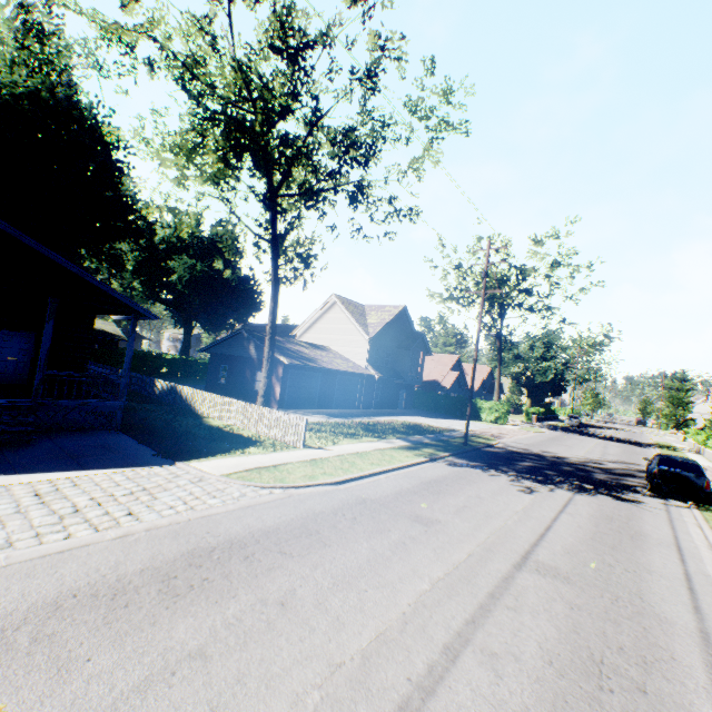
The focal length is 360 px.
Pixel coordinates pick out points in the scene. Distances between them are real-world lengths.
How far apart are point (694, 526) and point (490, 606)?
10511mm

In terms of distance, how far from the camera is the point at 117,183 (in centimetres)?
3791

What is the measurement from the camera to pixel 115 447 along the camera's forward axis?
1134 centimetres

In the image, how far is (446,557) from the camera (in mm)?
7020

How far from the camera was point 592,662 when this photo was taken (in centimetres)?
469

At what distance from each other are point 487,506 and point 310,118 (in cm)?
1593

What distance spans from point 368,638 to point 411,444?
1423 cm

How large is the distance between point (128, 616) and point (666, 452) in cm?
4166

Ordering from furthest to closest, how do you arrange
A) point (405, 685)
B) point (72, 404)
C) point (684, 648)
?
1. point (72, 404)
2. point (684, 648)
3. point (405, 685)

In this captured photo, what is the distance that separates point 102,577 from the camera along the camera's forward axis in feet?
16.5

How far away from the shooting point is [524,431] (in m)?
34.2

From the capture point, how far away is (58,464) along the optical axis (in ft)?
30.3

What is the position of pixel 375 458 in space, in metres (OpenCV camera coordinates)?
(0.78, 4.10, 14.20)

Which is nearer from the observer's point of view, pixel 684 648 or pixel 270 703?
pixel 270 703

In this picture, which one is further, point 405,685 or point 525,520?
point 525,520

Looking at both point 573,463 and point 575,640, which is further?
point 573,463

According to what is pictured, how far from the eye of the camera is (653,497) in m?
14.5

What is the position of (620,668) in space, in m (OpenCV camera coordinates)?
(3.45, 4.08, 4.65)

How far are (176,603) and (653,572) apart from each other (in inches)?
369

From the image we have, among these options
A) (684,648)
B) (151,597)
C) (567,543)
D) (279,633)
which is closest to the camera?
(279,633)

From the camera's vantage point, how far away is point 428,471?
13.9m

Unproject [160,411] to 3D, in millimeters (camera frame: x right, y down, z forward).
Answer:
(-10283, 2900, 18750)

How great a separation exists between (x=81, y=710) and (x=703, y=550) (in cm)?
1333
